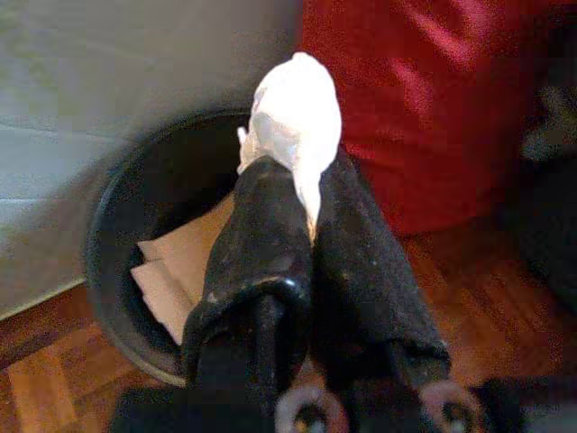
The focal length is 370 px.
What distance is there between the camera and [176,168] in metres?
0.414

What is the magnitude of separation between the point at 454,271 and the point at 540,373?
7.62 inches

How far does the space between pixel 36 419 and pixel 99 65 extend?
51.8 centimetres

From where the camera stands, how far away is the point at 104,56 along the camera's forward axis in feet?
0.942

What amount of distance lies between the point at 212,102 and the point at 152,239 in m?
0.180

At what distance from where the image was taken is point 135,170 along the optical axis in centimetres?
37.5

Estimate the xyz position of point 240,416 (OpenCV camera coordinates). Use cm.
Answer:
(-0.6, 2.6, 4.6)

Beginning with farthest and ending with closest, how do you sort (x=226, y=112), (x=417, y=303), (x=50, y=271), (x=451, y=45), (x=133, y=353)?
(x=50, y=271) > (x=226, y=112) > (x=133, y=353) > (x=451, y=45) > (x=417, y=303)

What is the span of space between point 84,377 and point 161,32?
50.8 cm

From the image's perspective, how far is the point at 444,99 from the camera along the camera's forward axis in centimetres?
32.3

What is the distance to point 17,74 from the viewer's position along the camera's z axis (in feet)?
0.876

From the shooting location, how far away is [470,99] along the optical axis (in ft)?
1.098

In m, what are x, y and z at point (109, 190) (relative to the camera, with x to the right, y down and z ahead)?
(-0.174, -0.023, 0.355)

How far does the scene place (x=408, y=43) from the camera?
0.851 ft

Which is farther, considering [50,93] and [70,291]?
[70,291]

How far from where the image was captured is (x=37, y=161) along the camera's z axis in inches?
13.40

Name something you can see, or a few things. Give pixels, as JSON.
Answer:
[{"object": "white tissue", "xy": [294, 113]}]

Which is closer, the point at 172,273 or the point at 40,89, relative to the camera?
the point at 40,89
